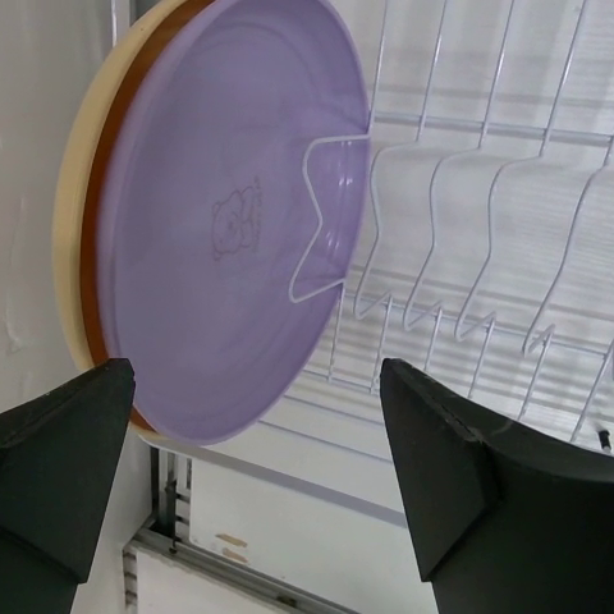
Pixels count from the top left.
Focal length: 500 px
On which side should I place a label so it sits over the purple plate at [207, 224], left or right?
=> left
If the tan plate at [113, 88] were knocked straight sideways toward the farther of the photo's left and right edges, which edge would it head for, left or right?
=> right
